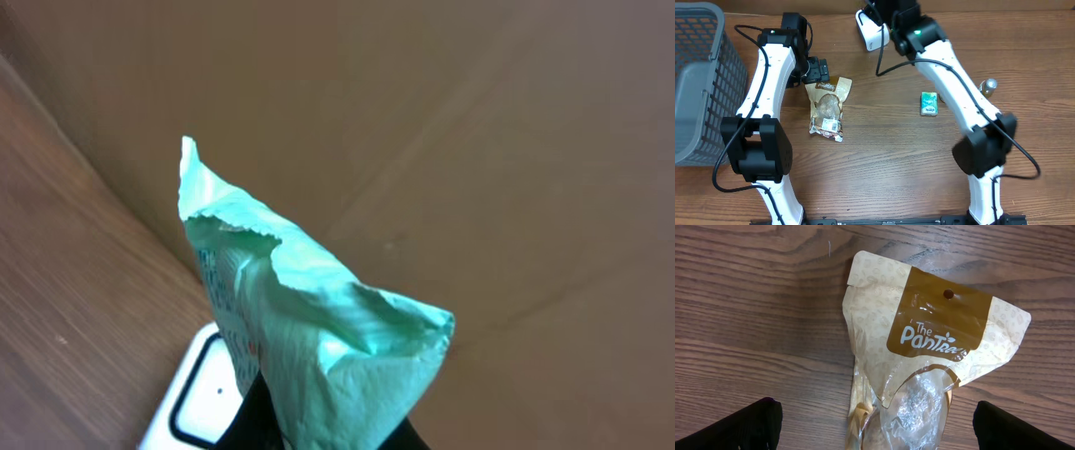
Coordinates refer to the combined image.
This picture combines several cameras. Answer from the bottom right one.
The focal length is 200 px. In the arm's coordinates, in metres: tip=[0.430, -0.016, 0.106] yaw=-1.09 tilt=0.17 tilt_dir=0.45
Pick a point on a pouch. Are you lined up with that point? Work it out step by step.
Pouch: at (937, 332)
Where the gripper would land: (874, 358)
Offset right in the picture: about 0.046 m
Offset up in the picture: about 0.021 m
Picture right, in the arm's axes = (cos(yaw), sin(yaw)) = (cos(-1.09), sin(-1.09)) = (0.462, -0.887)
Picture up, in the arm's axes = (-sin(yaw), cos(yaw)) = (0.887, 0.462)
Move = offset right * picture right + offset up * picture up = 0.046 * (0.462, -0.887) + 0.021 * (0.887, 0.462) = (0.040, -0.031) m
Target = tip + move = (0.430, -0.016) + (0.040, -0.031) = (0.470, -0.047) m
Length of the move = sqrt(0.040^2 + (-0.031)^2) = 0.051 m
Lined up (within 0.02 m)? 0.051 >= 0.02, so no
